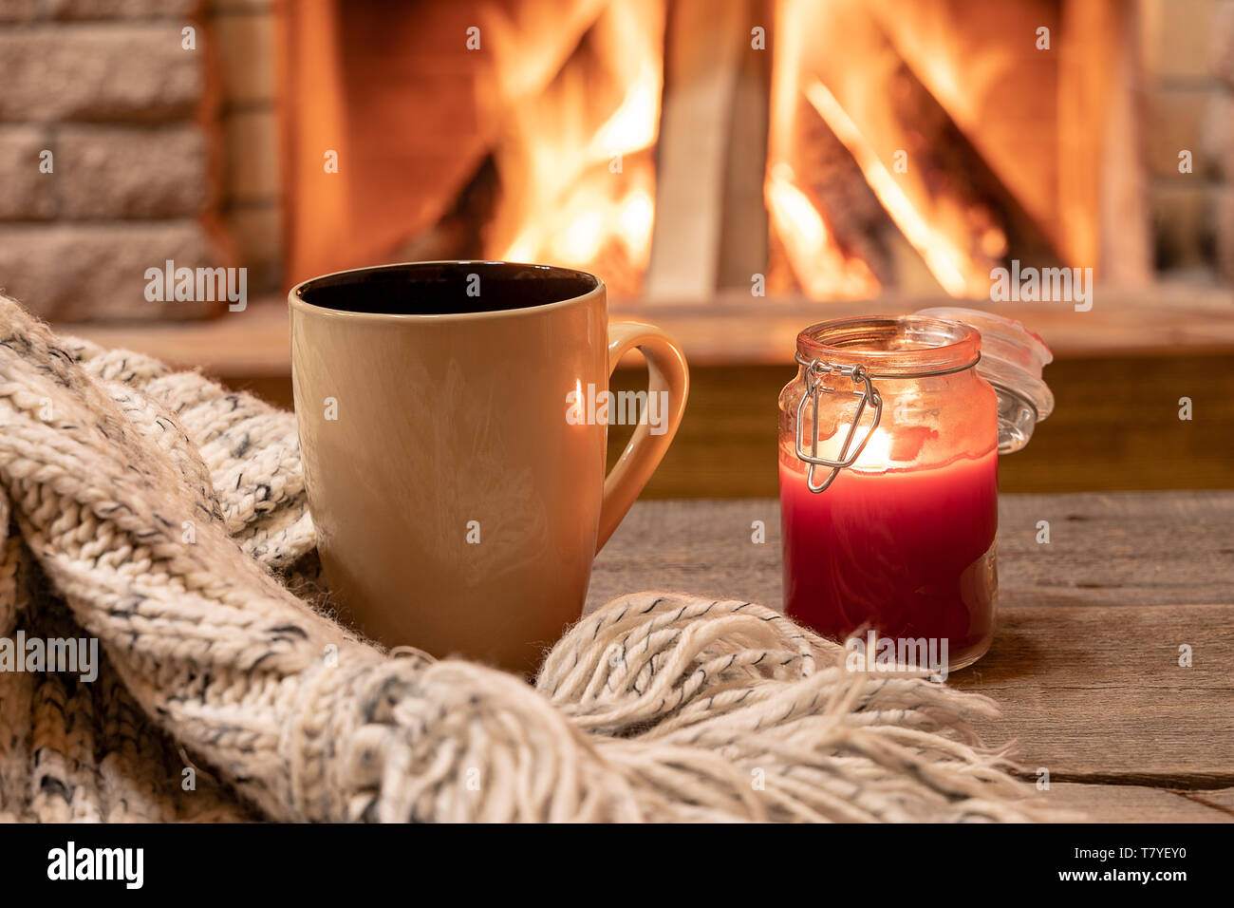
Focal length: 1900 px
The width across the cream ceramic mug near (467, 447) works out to 10.3 cm.
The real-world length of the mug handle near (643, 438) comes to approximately 7.0 cm.
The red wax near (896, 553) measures 6.2 cm across.
